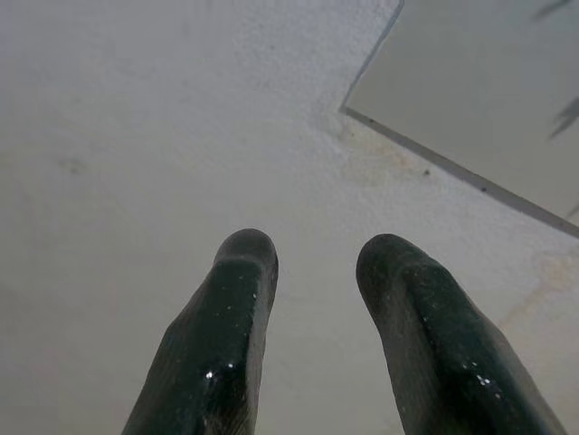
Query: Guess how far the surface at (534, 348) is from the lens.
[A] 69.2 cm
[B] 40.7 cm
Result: B
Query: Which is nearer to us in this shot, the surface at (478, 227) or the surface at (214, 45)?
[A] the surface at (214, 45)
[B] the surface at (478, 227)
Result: A
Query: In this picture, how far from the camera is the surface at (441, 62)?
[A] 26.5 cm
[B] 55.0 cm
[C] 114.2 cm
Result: A
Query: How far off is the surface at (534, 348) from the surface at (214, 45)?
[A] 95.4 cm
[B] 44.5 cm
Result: B
